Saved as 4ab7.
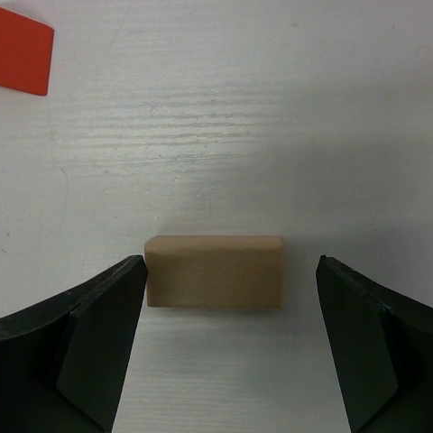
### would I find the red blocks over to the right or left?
Left

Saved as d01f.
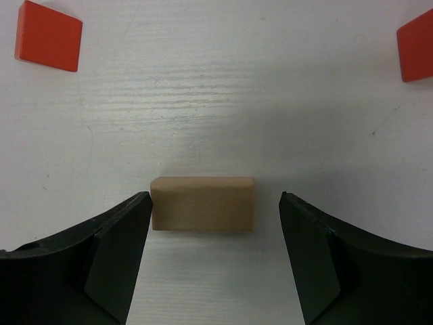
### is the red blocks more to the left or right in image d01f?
Left

